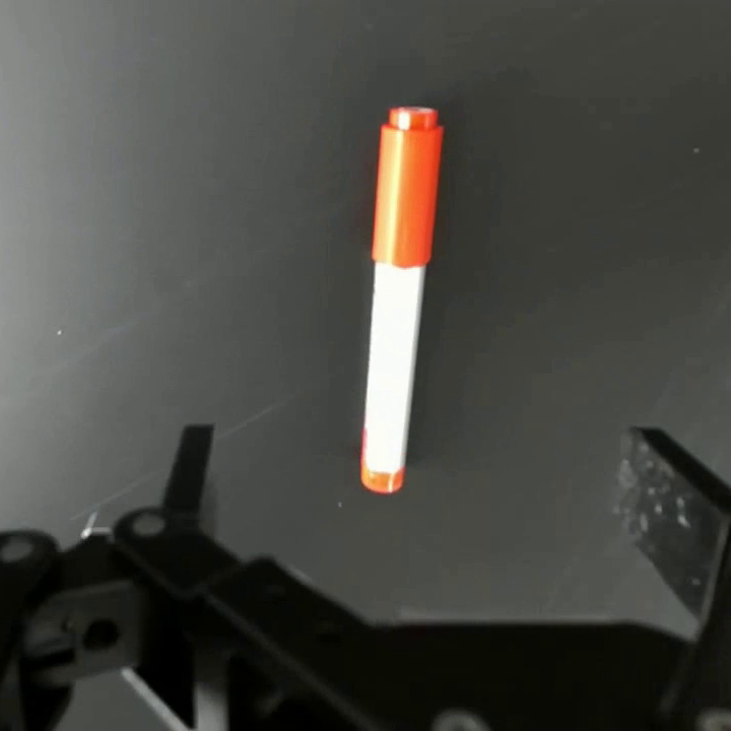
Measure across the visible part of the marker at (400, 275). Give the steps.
Real size ≈ 14.2 cm
Edge pixels: (384, 493), (413, 107)
Apparent size = √((413 - 384)² + (493 - 107)²) = 387 px
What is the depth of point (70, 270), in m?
0.266
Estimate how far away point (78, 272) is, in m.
0.266
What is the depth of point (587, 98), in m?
0.242
